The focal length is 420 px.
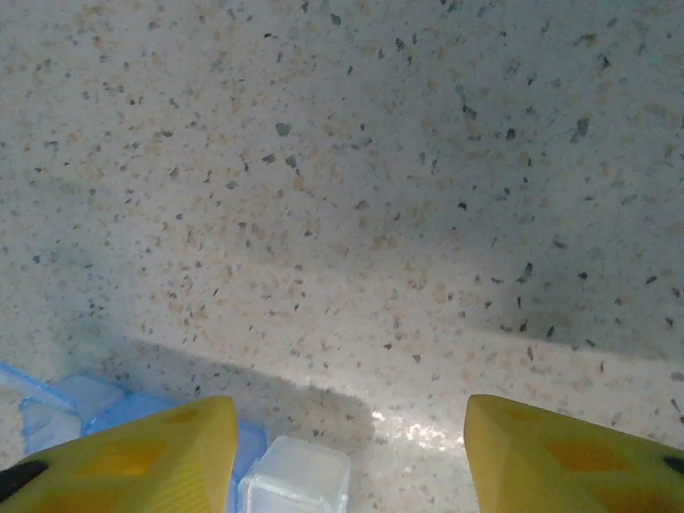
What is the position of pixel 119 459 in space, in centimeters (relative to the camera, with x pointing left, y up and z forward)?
(3.8, -3.4, 7.1)

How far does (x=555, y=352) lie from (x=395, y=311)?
0.136ft

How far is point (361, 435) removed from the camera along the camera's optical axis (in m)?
0.13

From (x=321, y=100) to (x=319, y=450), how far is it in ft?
0.34

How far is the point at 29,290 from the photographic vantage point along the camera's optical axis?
15.7 cm

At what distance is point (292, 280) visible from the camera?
123 millimetres

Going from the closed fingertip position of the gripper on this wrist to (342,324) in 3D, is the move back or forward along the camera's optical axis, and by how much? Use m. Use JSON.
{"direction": "forward", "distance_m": 0.028}

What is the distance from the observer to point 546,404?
0.358ft

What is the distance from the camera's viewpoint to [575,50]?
89 millimetres

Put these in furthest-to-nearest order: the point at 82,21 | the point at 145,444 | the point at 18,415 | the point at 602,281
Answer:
the point at 18,415
the point at 82,21
the point at 602,281
the point at 145,444

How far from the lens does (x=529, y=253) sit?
10.2 cm

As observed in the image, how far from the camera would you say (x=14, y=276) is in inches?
6.21

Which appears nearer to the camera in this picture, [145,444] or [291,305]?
[145,444]

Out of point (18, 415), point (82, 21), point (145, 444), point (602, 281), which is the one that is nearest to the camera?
point (145, 444)

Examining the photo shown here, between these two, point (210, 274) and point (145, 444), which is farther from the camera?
point (210, 274)

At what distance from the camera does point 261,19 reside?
10.7 centimetres

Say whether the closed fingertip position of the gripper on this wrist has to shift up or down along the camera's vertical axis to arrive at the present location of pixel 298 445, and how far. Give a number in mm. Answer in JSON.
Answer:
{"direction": "down", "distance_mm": 25}

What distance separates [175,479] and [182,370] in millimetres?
88

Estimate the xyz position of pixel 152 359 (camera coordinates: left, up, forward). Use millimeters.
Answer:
(68, -35, 147)

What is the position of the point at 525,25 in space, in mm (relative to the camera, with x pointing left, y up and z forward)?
(-40, 51, 90)

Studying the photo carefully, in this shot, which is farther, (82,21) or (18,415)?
(18,415)

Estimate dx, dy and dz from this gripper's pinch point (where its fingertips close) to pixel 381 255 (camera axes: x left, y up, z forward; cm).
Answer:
(-0.9, 3.6, 2.0)

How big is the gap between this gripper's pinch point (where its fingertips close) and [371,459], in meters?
0.05

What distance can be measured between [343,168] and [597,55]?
61mm

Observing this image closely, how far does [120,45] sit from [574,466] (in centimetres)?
15.2

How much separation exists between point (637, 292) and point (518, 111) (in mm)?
50

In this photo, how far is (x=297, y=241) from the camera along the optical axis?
0.12 m
